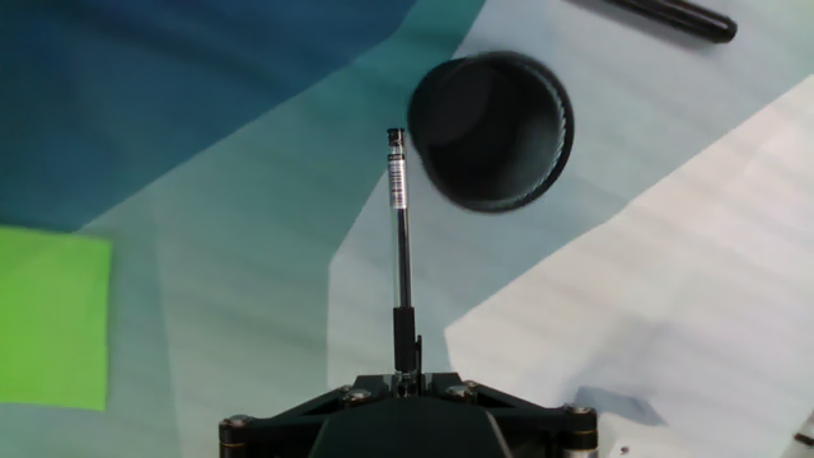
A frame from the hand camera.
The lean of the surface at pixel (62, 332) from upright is 90 degrees.
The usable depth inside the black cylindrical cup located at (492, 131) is 94 millimetres.
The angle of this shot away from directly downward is 17 degrees.
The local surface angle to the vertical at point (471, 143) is 89 degrees.
